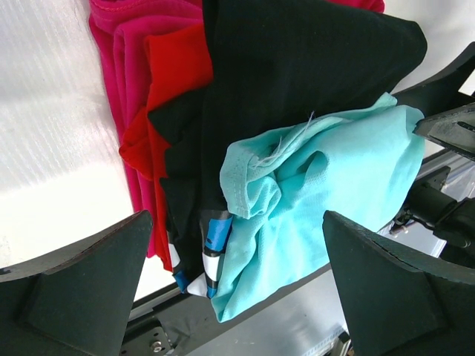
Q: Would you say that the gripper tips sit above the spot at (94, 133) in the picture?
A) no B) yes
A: A
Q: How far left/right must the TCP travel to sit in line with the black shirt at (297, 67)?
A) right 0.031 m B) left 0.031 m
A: A
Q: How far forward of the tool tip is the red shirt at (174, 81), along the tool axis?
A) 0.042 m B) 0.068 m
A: B
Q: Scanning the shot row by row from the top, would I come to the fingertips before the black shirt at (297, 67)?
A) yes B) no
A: B
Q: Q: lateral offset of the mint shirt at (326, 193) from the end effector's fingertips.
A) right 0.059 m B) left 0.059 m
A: A
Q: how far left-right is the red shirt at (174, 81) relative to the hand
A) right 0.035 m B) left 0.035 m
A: B
